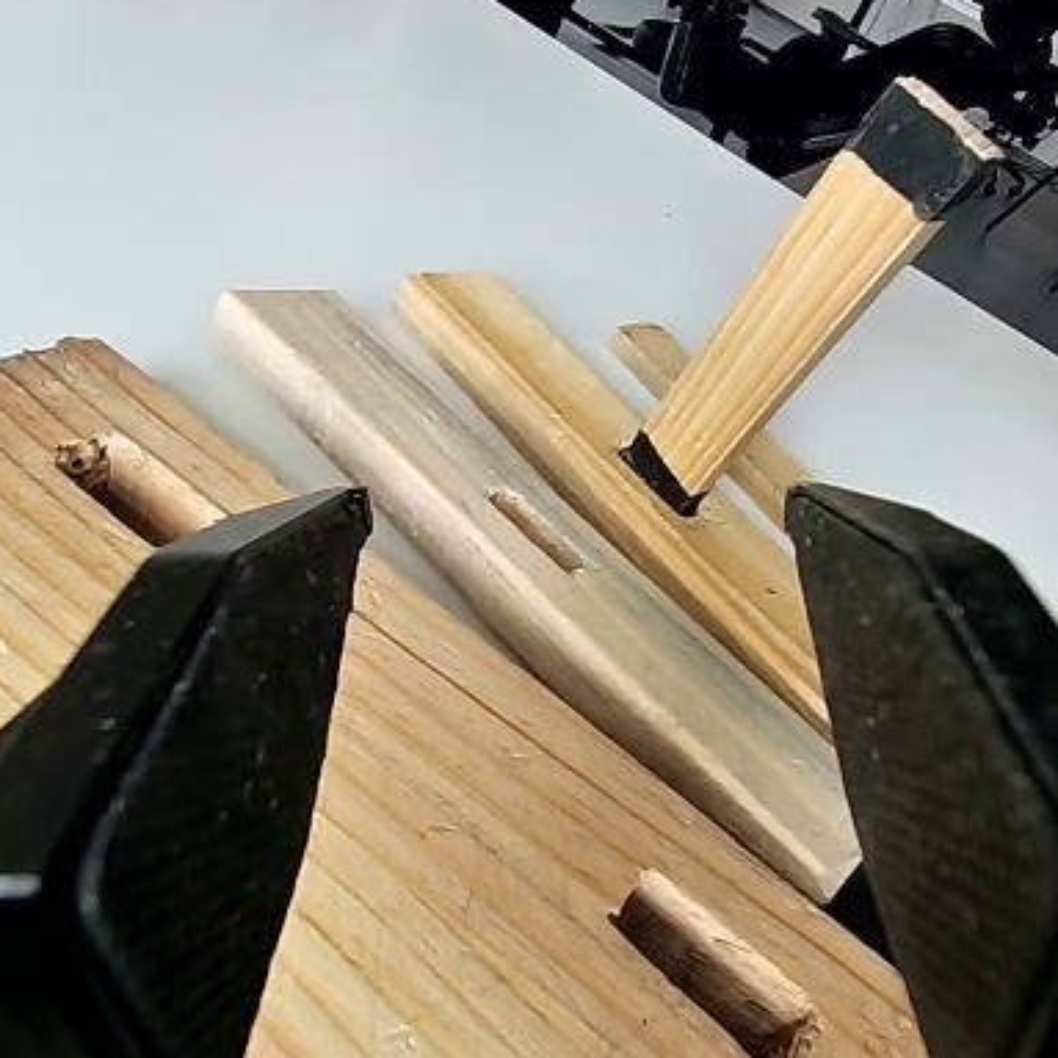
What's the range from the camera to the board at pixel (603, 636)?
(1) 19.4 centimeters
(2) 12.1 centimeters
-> (1) 19.4 centimeters
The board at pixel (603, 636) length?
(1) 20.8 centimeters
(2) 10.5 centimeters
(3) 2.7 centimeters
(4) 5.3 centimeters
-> (1) 20.8 centimeters
